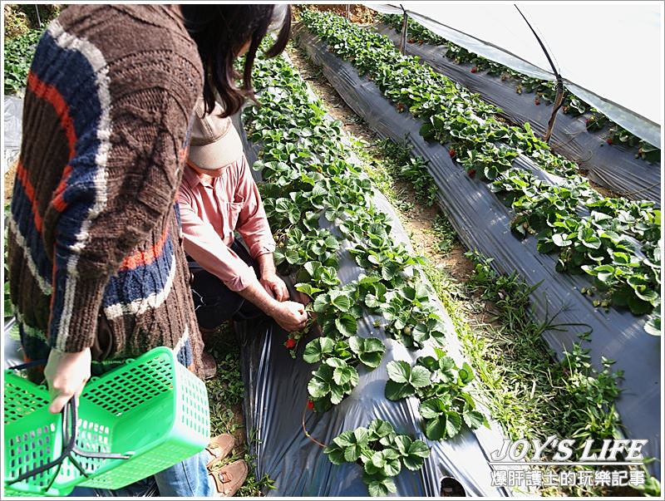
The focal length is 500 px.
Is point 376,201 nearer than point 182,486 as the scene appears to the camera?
No

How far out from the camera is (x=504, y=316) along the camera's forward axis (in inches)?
121

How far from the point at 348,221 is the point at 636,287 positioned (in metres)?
1.51

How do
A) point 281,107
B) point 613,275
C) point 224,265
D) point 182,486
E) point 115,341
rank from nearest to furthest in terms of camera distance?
point 115,341 → point 182,486 → point 224,265 → point 613,275 → point 281,107

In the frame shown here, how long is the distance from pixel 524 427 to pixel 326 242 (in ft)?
4.42

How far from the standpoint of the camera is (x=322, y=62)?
27.7ft

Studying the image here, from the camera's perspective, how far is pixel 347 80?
6.93 metres

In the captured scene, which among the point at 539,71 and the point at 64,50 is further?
the point at 539,71

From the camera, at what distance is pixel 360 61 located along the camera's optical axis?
22.4 ft

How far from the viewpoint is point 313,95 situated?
605cm

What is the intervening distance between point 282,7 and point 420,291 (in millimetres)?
1531

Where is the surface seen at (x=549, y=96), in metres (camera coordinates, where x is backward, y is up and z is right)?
(-5.62, 1.74, 2.45)

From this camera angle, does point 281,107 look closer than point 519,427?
No

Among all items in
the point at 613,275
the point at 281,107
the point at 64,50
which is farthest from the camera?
the point at 281,107

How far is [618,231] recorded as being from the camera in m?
2.94

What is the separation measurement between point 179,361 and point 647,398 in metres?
2.03

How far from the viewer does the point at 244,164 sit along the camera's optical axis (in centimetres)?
236

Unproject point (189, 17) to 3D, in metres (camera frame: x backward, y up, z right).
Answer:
(-1.07, 0.50, -0.31)

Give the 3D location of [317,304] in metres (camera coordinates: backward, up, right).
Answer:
(-2.31, -0.25, -0.07)

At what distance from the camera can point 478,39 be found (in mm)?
5164

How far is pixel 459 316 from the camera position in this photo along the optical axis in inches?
120

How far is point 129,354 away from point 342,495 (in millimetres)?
1028

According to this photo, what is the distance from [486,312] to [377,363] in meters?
1.30
